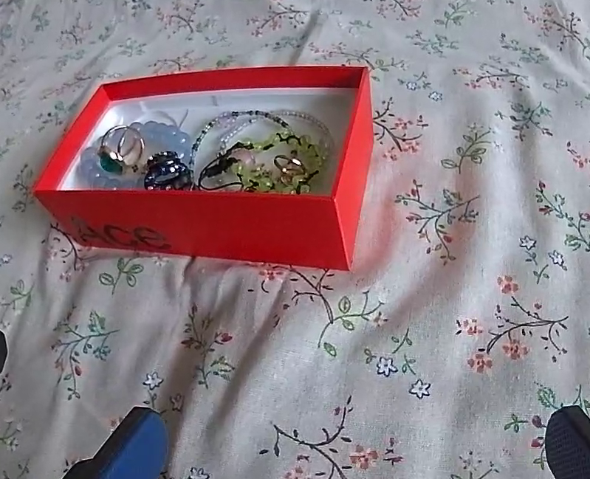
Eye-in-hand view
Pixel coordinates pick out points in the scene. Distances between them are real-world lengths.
dist the point at <296, 341> to the point at <537, 237>?
Answer:
14.0 cm
How far away does the point at <537, 237> sit from the point where this was shot?
Answer:
21.9 cm
Are the camera and the point at <22, 257> less than 10 cm apart? (Y/N)
Answer:
N
